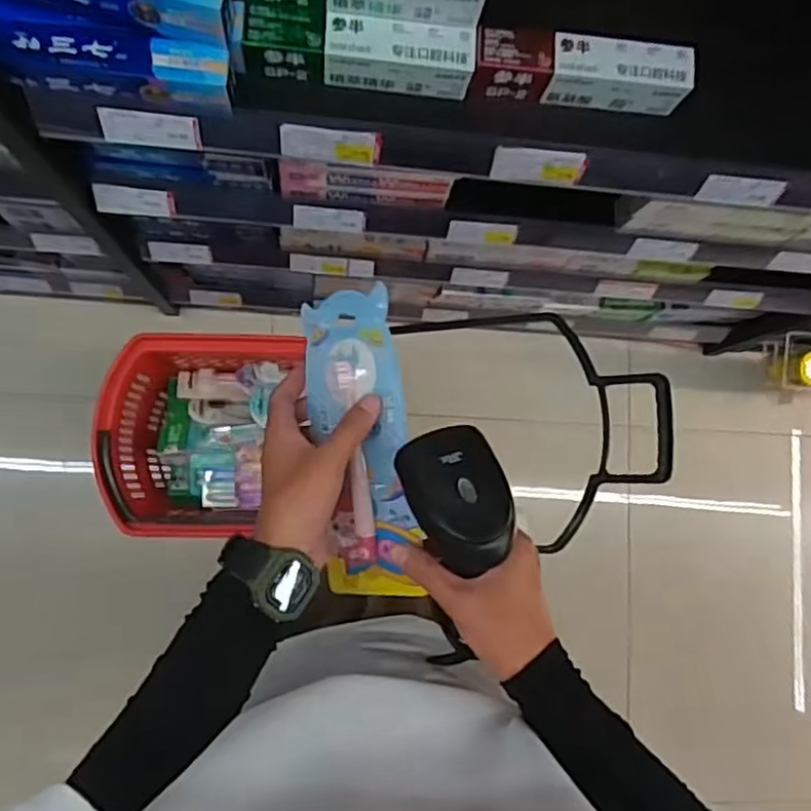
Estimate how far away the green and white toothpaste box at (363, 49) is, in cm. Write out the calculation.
Edge pixels: (245, 43), (477, 43)
Physical size parallel to the image plane ≈ 23.0 cm
Apparent size = 477 - 245 = 232 px
Focal length ≈ 680 px
Distance = focal length × physical size / apparent size = 680 × 23.0 / 232 = 67.4 cm
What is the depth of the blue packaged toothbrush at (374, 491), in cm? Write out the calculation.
Edge pixels: (340, 291), (380, 595)
Physical size parallel to the image plane ≈ 22.1 cm
Apparent size = √((380 - 340)² + (595 - 291)²) = 307 px
Distance = focal length × physical size / apparent size = 680 × 22.1 / 307 = 49.0 cm
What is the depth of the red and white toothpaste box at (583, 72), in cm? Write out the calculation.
Edge pixels: (476, 61), (694, 85)
Physical size parallel to the image plane ≈ 22.5 cm
Apparent size = √((694 - 476)² + (85 - 61)²) = 219 px
Distance = focal length × physical size / apparent size = 680 × 22.5 / 219 = 69.9 cm
